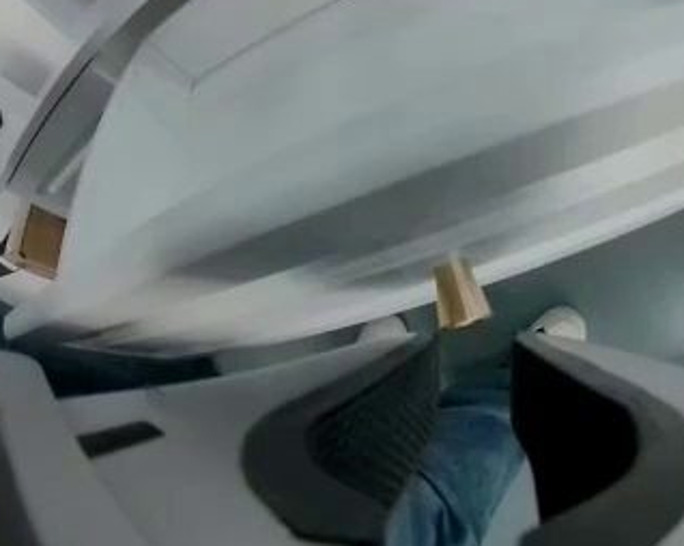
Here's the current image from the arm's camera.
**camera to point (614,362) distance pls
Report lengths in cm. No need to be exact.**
7 centimetres.

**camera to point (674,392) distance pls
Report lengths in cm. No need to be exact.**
5 centimetres.

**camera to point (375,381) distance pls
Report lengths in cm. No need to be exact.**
8 centimetres.

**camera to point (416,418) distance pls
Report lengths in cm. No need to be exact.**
10 centimetres.

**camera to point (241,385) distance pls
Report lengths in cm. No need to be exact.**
8 centimetres.

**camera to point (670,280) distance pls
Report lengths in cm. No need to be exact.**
53 centimetres.

